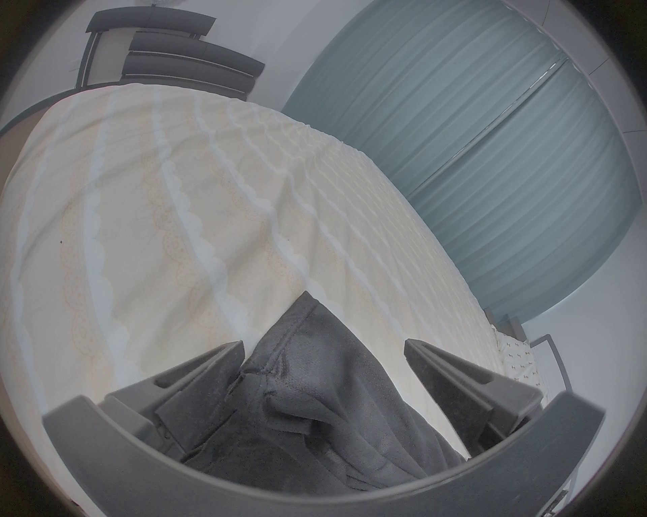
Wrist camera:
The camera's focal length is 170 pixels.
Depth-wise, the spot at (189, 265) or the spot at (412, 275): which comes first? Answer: The spot at (189, 265).
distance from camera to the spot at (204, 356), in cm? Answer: 6.1 cm.
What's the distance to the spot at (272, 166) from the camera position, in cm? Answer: 25.1 cm.
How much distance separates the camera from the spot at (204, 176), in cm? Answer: 15.6 cm.
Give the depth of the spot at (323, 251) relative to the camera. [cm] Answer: 20.8 cm.
